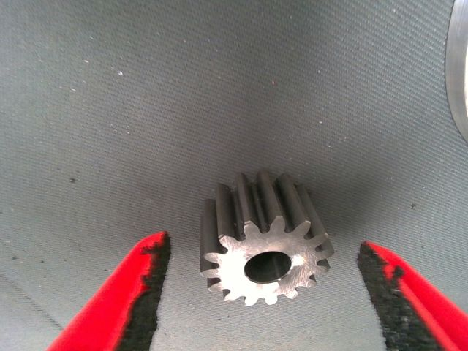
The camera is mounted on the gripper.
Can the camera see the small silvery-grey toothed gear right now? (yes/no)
yes
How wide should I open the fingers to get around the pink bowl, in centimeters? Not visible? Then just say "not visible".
not visible
